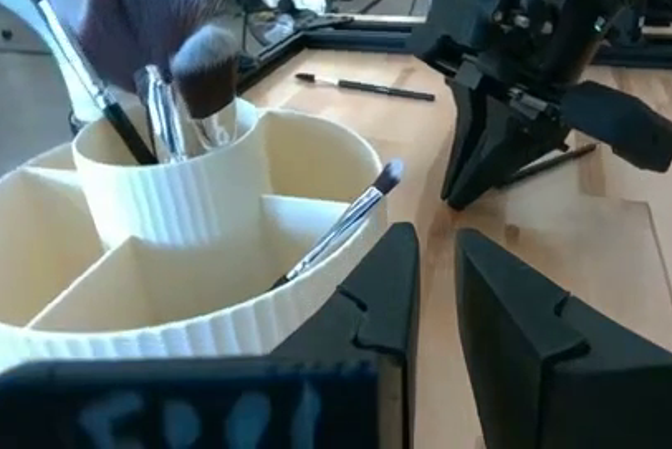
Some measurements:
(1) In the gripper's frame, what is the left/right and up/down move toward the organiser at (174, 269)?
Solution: Left: 3.2 inches, then down: 1.5 inches.
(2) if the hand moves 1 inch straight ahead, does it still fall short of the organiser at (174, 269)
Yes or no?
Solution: Yes.
